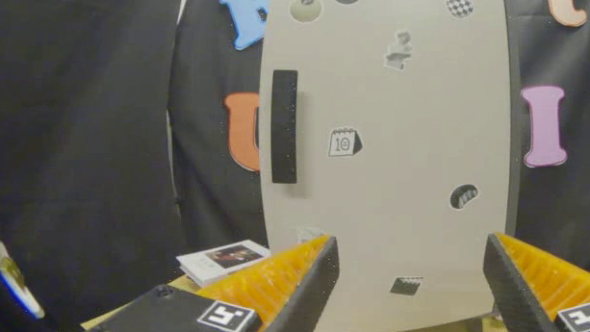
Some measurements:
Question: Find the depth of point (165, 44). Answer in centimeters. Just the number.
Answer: 106.9

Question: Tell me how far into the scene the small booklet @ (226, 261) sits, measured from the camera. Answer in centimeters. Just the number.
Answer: 79.3

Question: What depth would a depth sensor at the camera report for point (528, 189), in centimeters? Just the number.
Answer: 76.3

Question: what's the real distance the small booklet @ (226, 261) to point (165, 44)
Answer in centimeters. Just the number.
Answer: 89.0

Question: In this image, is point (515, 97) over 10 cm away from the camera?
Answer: Yes.

